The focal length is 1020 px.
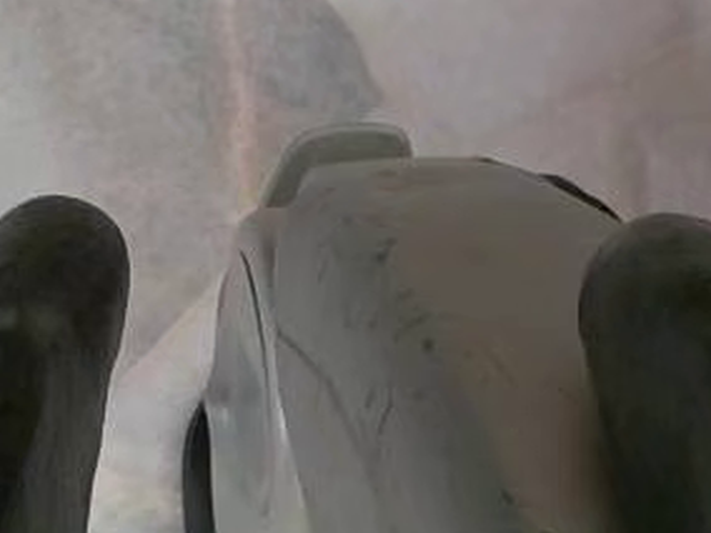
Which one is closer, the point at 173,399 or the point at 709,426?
the point at 709,426

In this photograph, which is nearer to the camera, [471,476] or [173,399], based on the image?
[471,476]

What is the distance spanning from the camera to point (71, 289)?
8.1cm

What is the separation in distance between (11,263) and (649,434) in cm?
5.5

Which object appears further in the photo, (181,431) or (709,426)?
(181,431)

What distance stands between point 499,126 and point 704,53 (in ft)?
0.45

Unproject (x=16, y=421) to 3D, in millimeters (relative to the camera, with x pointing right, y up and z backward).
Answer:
(-22, -10, -64)

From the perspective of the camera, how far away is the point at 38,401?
0.218ft

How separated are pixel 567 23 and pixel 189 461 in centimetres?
33.4

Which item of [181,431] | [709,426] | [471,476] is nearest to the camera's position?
[709,426]

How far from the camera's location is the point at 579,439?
97 mm

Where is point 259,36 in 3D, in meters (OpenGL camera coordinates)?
(-0.056, 0.132, -0.571)

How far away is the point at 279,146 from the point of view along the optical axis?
0.57m

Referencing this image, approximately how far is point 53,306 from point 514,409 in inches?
1.88

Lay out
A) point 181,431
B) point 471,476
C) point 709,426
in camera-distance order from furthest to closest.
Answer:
point 181,431, point 471,476, point 709,426

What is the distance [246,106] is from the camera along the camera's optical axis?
0.57m

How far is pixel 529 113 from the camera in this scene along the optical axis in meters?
0.59

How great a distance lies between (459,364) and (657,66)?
54.3cm

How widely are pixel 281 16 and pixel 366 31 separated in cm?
5.0

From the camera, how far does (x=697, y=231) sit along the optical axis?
0.09 metres

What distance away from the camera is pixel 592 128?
60.0 cm

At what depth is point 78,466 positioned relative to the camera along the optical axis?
0.08 metres

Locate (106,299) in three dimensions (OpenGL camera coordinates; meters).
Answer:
(-0.022, -0.003, -0.088)
